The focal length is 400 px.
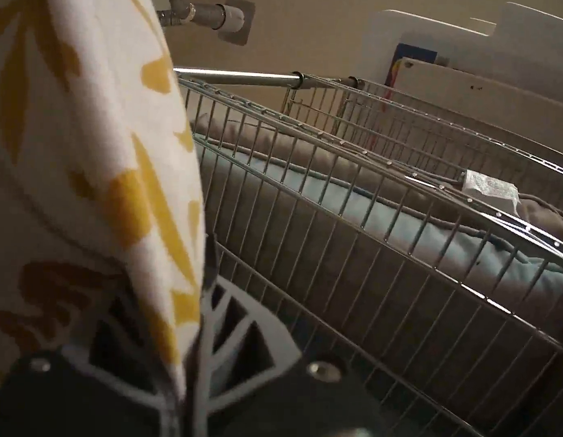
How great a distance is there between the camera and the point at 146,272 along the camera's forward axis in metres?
0.075

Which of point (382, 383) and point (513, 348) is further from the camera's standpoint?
point (382, 383)

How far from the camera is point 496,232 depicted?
27.1 cm

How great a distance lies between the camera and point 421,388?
327mm

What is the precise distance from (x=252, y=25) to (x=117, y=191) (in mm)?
2702

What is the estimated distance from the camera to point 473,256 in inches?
11.45

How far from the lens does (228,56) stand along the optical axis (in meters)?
2.634

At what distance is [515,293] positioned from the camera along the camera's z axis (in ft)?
0.916

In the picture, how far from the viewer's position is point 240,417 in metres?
0.065

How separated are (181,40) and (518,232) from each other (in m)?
3.033

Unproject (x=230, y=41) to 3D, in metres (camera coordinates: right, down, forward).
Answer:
(-0.305, -1.201, 2.587)

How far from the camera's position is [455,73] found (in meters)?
0.828

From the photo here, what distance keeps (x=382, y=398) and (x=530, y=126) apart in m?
0.669

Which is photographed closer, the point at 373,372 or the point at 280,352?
the point at 280,352

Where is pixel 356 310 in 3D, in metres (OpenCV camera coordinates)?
(0.063, 0.076, 0.347)

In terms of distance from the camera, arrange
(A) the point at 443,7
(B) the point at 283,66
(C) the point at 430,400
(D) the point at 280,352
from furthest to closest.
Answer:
(B) the point at 283,66 > (A) the point at 443,7 > (C) the point at 430,400 > (D) the point at 280,352

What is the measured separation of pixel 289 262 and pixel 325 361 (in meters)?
0.295

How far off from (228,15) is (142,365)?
2719mm

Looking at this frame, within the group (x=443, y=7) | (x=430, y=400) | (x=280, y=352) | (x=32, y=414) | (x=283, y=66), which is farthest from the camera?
(x=283, y=66)

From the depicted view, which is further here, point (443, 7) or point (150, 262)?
point (443, 7)

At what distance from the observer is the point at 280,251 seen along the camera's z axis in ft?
1.240

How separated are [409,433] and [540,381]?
114 millimetres

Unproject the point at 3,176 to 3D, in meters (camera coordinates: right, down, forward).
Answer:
(-0.072, -0.010, 0.090)
